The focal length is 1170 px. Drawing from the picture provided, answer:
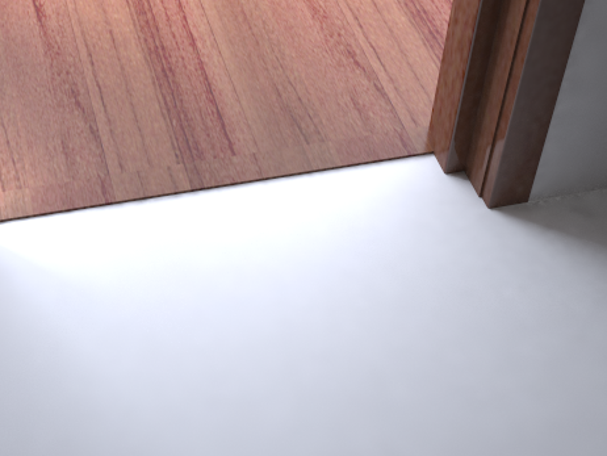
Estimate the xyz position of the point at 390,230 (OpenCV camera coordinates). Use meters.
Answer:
(0.11, 0.00, 1.56)

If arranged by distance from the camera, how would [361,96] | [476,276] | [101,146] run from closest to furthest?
[476,276], [101,146], [361,96]

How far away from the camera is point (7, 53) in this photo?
1.76 meters

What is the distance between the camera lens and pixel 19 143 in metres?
1.63

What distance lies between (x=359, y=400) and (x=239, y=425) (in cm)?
14

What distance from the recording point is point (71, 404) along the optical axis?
4.39 feet

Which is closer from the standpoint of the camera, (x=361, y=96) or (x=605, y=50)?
(x=605, y=50)

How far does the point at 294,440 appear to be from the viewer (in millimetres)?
1327

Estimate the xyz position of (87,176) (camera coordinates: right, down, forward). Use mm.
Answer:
(-298, -71, 1589)

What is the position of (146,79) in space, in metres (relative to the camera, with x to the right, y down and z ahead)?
(-0.24, -0.22, 1.74)

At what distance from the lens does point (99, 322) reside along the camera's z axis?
1.42 m

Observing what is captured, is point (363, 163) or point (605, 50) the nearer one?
point (605, 50)

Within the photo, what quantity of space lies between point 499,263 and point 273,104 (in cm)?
42

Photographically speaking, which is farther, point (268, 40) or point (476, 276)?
point (268, 40)

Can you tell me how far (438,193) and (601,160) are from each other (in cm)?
22

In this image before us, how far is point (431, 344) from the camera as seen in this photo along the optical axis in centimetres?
143

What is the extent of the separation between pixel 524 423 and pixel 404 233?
31cm

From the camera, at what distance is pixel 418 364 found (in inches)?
55.7

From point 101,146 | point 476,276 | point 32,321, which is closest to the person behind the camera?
point 32,321

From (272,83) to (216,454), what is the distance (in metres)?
0.65

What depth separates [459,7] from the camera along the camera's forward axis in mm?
1498

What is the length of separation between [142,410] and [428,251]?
0.44 m

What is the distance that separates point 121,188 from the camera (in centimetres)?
158
